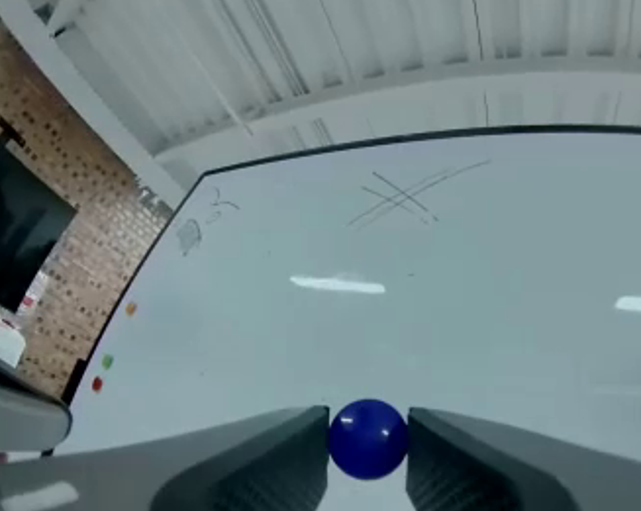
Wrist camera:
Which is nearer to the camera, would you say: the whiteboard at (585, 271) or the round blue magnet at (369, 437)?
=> The round blue magnet
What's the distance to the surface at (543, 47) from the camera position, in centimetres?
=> 103.7 centimetres
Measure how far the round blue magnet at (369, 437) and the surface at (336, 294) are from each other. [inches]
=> 10.7 inches
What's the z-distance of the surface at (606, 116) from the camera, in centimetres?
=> 110.1 centimetres
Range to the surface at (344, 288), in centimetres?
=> 36.9 centimetres
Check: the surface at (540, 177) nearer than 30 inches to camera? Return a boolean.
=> True
